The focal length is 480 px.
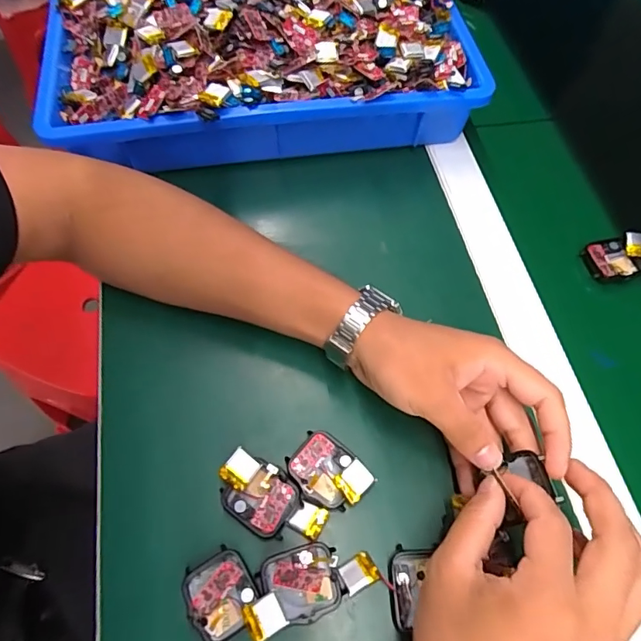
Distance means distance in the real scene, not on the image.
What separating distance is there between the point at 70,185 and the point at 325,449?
0.796ft

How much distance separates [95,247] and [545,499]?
310 millimetres

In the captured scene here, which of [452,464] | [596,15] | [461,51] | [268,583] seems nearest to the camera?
[268,583]

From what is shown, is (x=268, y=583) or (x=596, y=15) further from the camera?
(x=596, y=15)

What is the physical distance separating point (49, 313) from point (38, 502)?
354 mm

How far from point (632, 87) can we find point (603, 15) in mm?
317

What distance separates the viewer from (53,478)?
0.47 metres

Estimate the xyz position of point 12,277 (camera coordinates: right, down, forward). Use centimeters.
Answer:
(-43.6, -6.1, 68.1)

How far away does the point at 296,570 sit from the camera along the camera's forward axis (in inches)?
11.02

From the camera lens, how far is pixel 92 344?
2.434 ft

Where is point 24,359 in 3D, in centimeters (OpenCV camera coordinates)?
(-43.3, 5.7, 70.2)

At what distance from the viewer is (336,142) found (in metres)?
0.42

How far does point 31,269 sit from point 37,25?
746 mm

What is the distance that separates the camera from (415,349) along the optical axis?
0.28m

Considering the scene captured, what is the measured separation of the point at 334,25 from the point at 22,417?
27.56 inches

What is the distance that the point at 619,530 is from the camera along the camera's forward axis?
0.735 feet

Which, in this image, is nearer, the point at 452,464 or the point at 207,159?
the point at 452,464

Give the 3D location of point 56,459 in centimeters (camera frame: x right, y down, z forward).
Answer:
(-27.5, 14.4, 50.0)

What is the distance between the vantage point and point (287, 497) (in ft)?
0.98

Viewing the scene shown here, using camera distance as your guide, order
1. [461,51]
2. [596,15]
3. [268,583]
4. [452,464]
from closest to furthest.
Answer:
[268,583], [452,464], [461,51], [596,15]

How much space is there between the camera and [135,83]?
0.38 meters

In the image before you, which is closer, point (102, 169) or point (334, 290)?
point (334, 290)

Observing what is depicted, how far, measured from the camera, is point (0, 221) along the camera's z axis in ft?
0.95
